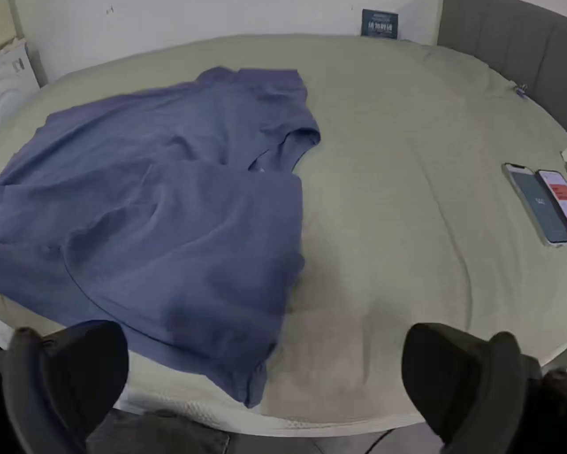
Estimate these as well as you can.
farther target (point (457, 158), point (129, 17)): point (129, 17)
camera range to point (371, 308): 0.181 meters
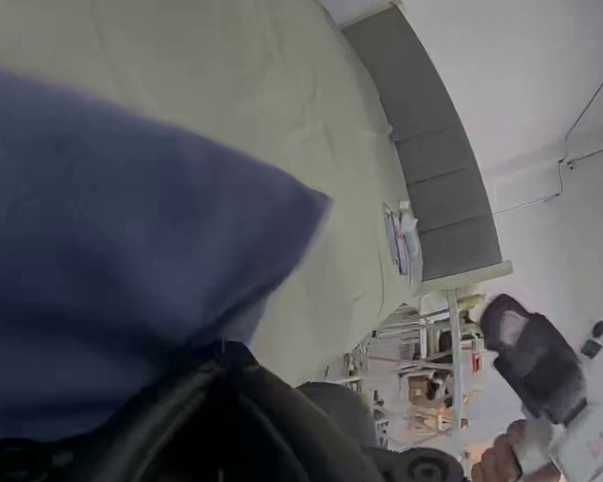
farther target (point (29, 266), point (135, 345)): point (135, 345)
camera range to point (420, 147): 0.996 meters
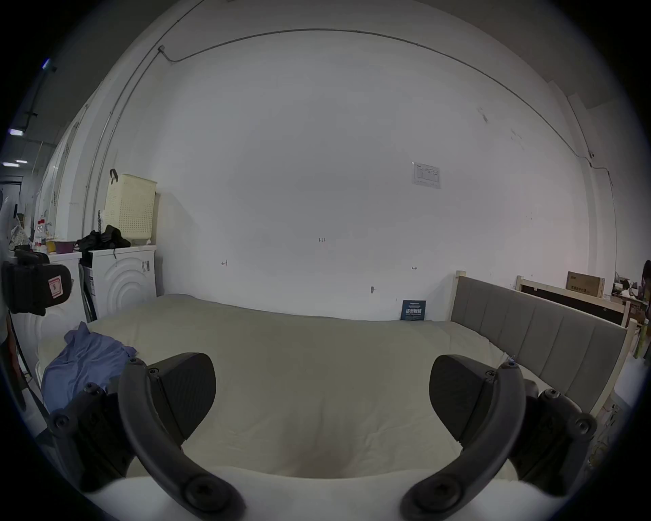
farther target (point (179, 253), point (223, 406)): point (179, 253)
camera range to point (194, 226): 1.161 meters
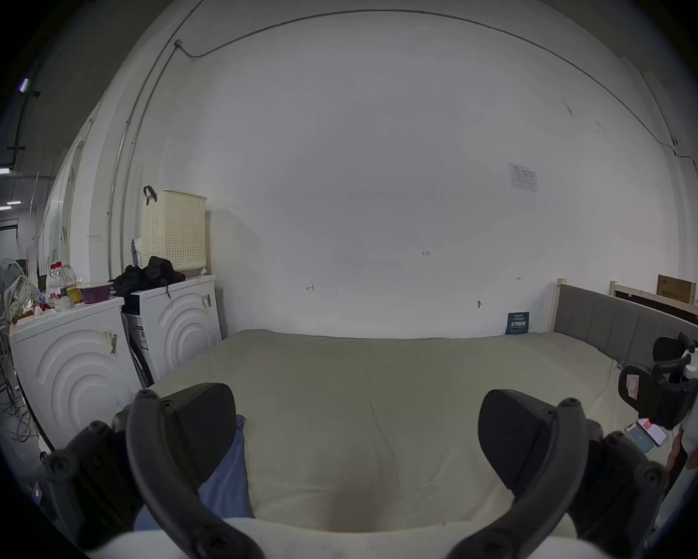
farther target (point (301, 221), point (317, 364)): point (301, 221)
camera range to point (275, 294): 1.278 meters
